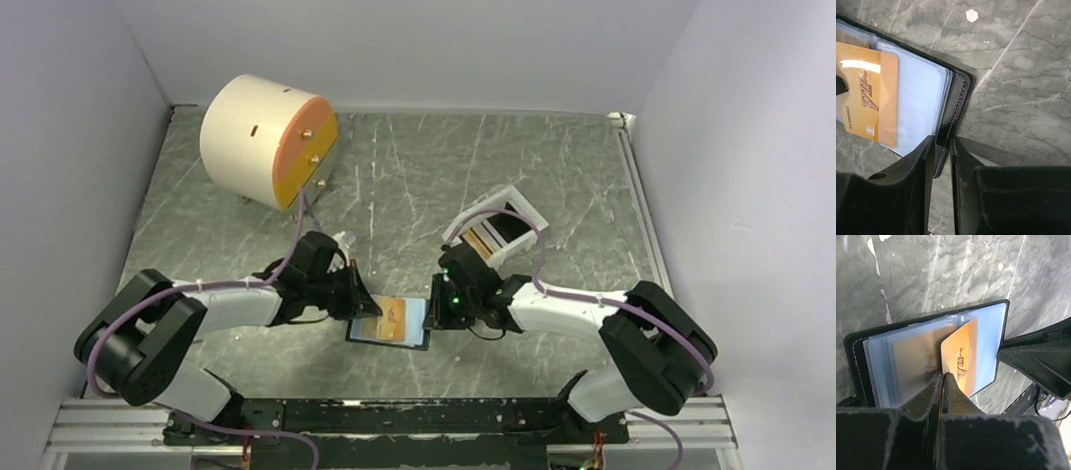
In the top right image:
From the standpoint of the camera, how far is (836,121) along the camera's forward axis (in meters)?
0.219

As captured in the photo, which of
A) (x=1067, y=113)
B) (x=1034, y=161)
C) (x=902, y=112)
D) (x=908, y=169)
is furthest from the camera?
(x=902, y=112)

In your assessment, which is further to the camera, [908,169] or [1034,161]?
[1034,161]

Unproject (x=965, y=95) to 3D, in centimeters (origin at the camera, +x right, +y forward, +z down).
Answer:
(0.8, 12.9, -1.4)

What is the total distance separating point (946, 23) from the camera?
11.8 cm

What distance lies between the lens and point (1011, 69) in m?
0.112

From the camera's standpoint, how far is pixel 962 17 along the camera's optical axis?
113mm

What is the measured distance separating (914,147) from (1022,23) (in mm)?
120

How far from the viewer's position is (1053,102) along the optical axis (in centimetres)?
11.0

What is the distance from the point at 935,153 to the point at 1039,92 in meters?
0.092

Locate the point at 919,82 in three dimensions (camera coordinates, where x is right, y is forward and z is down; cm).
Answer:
(-2.3, 13.4, -2.4)

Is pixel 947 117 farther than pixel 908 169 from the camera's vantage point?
Yes

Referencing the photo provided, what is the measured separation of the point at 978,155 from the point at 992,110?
0.039 m

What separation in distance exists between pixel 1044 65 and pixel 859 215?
0.348 feet

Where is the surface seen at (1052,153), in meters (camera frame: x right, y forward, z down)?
(0.062, 0.122, 0.023)

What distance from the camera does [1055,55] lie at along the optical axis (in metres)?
0.100

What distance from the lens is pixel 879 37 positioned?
5.54 inches

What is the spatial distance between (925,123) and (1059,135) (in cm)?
9.0

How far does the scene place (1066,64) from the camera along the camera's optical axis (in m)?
0.100

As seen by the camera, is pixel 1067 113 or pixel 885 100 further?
pixel 885 100

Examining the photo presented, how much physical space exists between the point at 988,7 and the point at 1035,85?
5.0cm

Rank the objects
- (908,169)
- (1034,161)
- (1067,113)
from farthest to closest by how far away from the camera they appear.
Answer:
(1034,161) > (1067,113) > (908,169)

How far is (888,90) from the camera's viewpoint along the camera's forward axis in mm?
147
